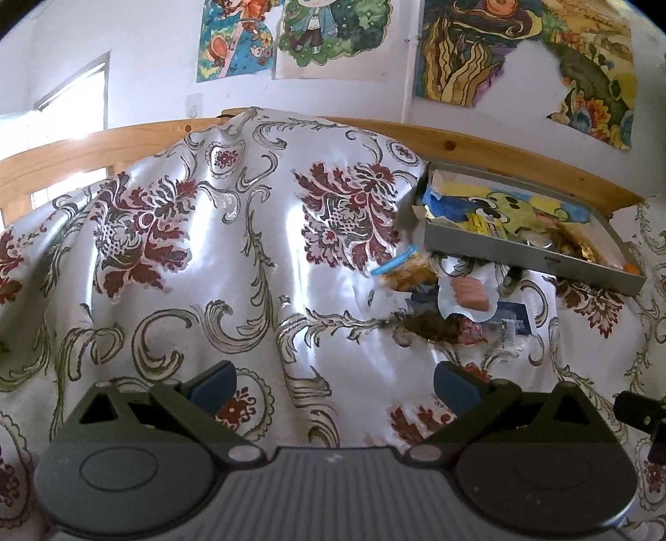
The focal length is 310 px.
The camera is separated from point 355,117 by 586 mm.
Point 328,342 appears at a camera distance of 264 mm.
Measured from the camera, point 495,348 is 267 mm away.
